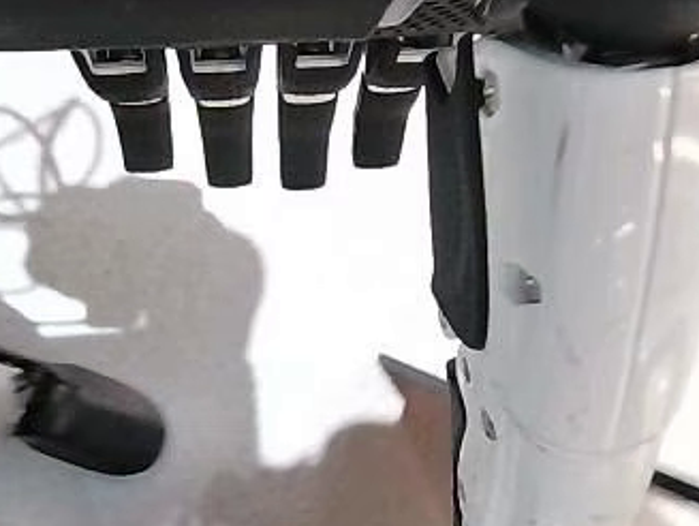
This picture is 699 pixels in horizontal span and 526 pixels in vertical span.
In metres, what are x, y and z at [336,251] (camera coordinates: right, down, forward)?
(-0.011, -0.009, 0.504)

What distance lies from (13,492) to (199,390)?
0.128 metres

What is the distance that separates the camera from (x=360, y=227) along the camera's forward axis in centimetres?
51.4

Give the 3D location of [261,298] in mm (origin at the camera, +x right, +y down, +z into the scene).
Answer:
(-62, 24, 478)

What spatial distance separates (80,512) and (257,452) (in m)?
0.118

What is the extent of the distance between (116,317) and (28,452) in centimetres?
9.7

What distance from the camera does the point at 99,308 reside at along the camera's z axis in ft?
1.429

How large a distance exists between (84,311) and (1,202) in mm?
89

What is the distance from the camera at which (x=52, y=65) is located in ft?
1.446

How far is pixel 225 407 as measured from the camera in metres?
0.460

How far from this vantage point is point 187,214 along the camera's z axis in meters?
0.465

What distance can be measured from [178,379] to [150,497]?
7.5 cm

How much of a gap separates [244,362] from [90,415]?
0.113 metres

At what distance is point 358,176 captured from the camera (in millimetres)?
518

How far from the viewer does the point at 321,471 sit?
0.480 m

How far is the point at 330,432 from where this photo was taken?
48.6 cm

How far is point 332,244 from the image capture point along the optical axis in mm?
504

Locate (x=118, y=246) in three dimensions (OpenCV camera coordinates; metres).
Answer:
(-0.155, -0.011, 0.445)
